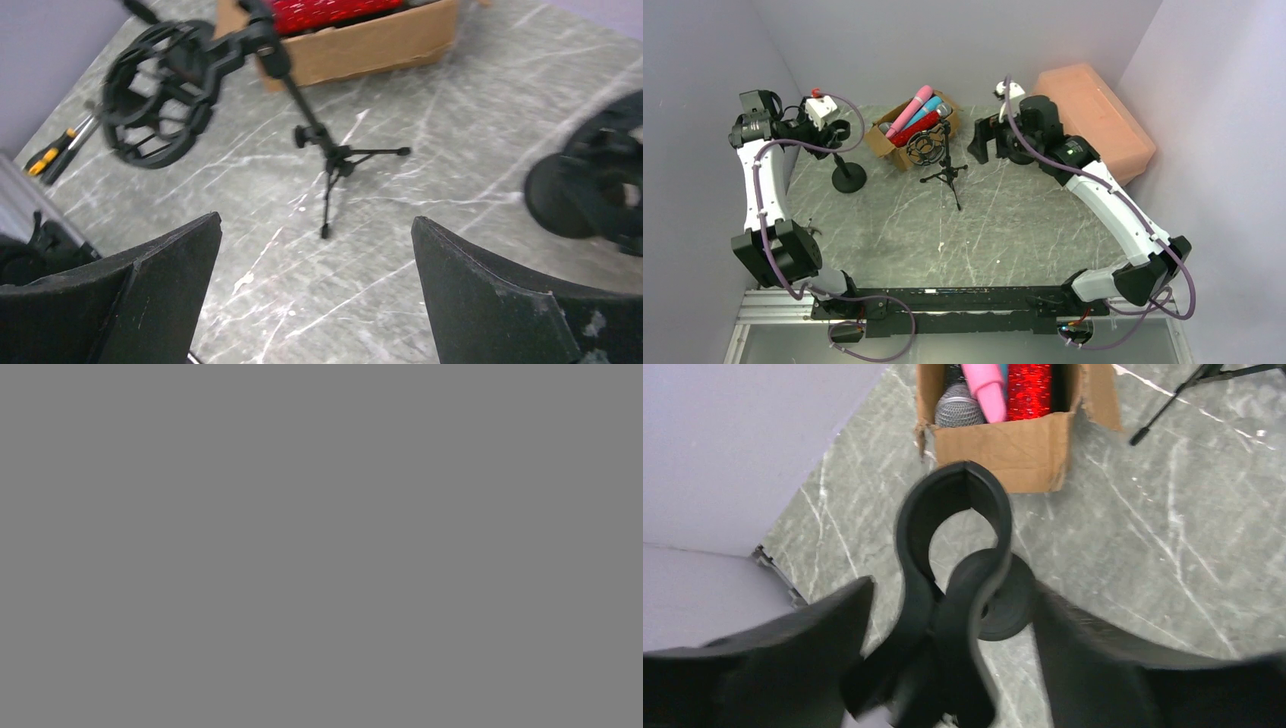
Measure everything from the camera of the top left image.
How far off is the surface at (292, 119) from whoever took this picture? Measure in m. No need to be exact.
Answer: 0.51 m
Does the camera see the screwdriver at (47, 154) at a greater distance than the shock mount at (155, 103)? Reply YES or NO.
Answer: YES
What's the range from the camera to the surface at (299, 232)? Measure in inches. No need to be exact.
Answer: 19 in
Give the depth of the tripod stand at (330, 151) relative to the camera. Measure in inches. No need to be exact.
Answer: 15 in
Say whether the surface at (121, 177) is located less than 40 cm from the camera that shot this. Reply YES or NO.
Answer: NO
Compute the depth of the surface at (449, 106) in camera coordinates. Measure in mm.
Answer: 467 mm
